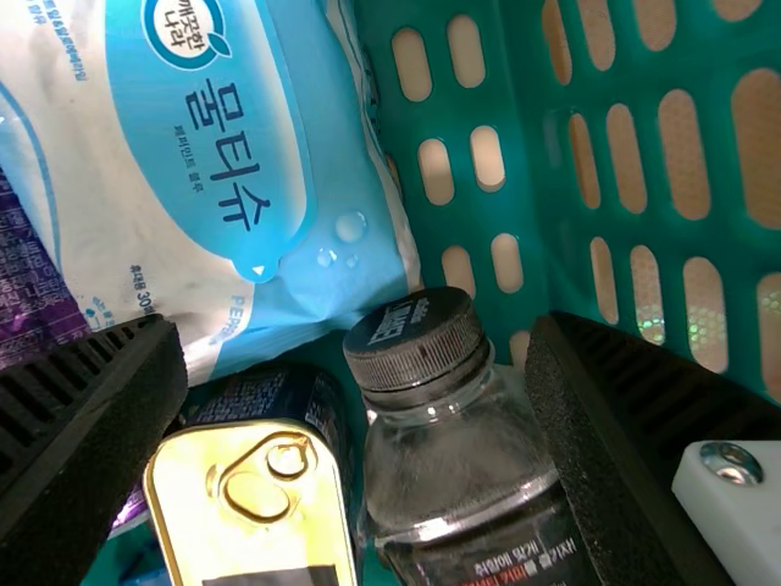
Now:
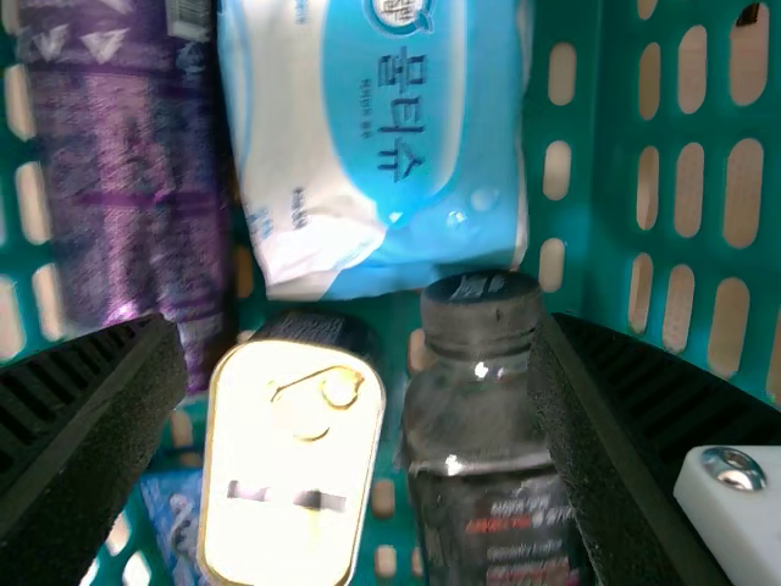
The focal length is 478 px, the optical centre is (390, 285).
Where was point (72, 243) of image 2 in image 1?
out of view
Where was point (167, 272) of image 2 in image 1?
hidden
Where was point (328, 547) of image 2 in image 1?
out of view
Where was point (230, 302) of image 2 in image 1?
hidden
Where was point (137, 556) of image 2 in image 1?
out of view
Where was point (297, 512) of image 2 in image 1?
out of view
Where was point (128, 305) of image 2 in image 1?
out of view
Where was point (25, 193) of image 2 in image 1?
out of view
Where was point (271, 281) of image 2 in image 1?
hidden
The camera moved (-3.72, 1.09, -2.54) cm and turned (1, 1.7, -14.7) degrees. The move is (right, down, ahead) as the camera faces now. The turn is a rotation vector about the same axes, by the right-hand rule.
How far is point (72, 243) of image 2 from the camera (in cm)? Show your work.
Match in image 1: out of view, so can't triangulate
Depth by eye: about 14.2 cm
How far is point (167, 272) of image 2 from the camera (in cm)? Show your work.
Match in image 1: hidden, so can't triangulate
Depth by eye: about 14.6 cm
